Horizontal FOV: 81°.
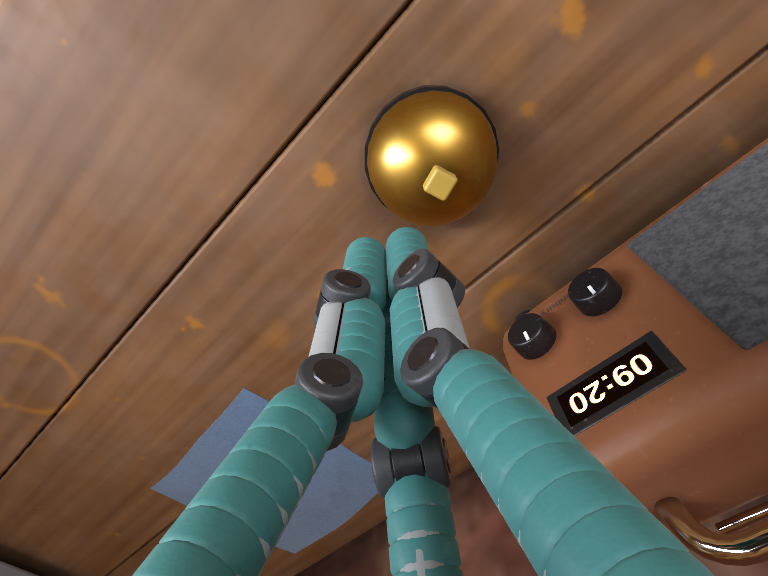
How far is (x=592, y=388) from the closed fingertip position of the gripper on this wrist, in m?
0.143

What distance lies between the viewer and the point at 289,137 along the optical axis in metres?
0.281

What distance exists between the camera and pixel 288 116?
0.900ft

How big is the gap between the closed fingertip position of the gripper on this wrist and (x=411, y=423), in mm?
70

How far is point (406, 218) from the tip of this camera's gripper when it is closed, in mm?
115

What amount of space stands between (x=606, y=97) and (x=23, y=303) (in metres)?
0.435

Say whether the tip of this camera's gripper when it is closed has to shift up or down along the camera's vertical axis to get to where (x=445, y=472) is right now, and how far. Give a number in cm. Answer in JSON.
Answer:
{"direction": "down", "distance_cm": 5.0}

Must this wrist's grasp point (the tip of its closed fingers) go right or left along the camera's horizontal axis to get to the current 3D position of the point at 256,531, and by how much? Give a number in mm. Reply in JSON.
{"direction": "left", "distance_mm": 22}

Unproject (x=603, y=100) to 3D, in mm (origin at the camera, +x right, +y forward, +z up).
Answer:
(133, 270, 114)

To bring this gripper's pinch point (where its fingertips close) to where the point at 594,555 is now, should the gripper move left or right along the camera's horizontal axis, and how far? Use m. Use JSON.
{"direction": "right", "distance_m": 0.020}

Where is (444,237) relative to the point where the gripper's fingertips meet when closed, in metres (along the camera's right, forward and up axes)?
(0.041, 0.148, 0.030)

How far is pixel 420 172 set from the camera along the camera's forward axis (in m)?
0.246

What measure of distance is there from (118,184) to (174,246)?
0.171 feet

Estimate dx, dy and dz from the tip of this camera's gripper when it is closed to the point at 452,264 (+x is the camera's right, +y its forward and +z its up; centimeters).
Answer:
(4.8, 15.9, 1.1)

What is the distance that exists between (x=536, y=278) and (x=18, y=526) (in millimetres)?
594

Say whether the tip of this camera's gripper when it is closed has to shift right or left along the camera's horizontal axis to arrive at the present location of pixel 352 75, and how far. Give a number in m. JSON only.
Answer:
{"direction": "left", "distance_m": 0.021}

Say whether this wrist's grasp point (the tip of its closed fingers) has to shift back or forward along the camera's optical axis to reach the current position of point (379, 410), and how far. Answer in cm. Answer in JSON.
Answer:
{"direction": "back", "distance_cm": 5.2}

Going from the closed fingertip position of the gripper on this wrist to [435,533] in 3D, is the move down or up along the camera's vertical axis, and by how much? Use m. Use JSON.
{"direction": "down", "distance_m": 0.060}

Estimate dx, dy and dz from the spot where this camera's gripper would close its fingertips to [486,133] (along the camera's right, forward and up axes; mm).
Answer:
(55, 84, 81)

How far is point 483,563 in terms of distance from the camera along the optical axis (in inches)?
14.54
